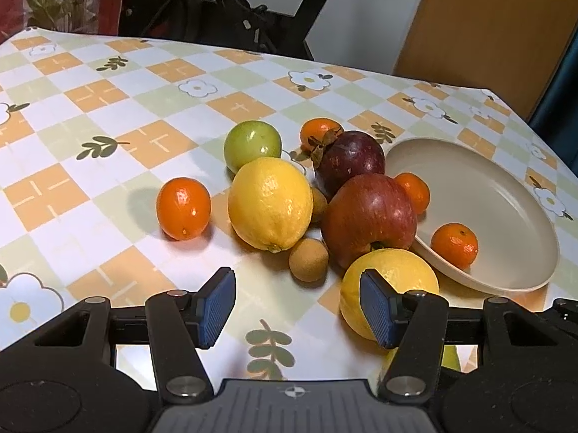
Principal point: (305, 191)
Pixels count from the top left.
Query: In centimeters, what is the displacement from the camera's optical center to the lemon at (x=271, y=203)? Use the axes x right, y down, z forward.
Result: (-1.5, 0.9, 22.6)
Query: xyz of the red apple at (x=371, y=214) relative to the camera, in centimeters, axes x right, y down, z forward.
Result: (4.5, 1.6, 22.5)
